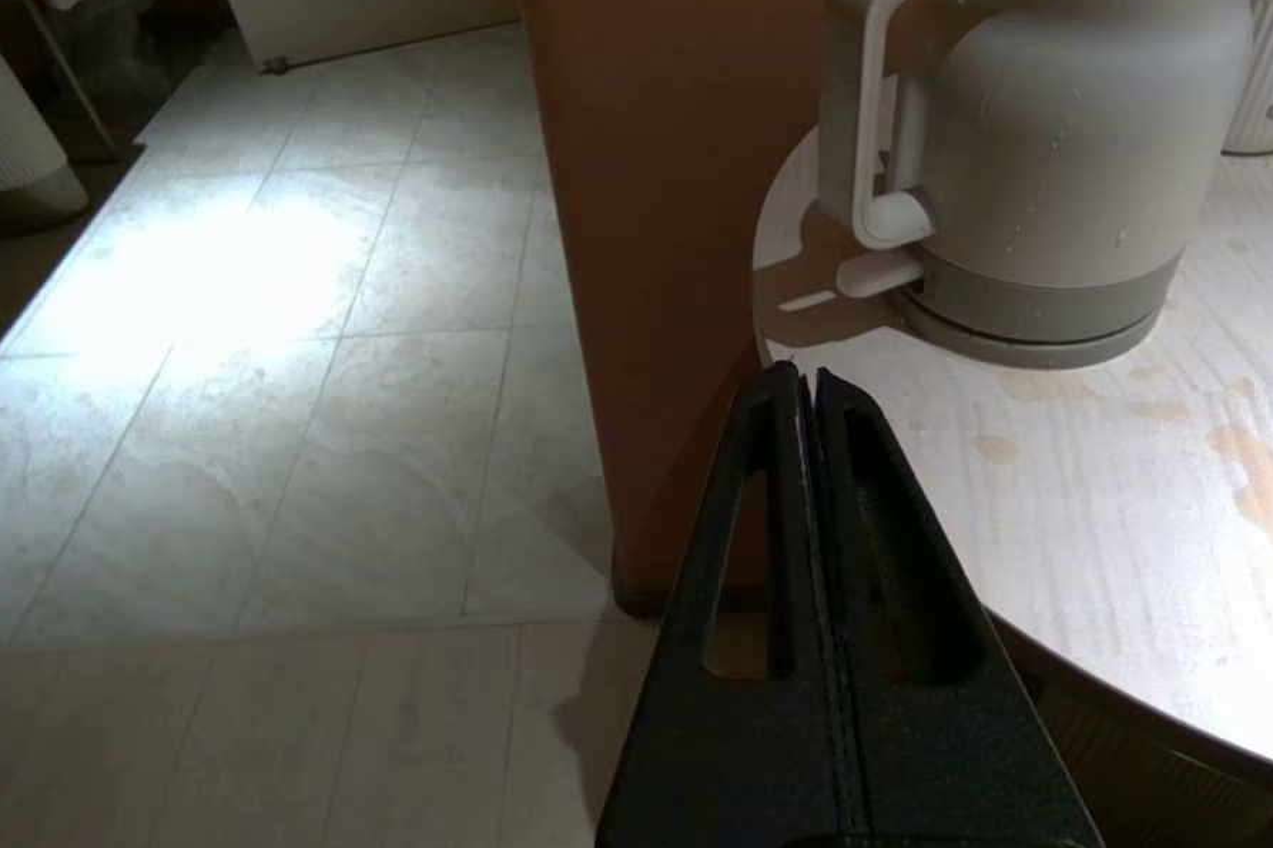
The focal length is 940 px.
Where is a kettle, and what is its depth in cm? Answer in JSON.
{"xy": [1076, 22], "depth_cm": 34.3}
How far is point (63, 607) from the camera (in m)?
1.332
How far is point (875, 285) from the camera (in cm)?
43.6
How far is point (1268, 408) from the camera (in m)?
0.423
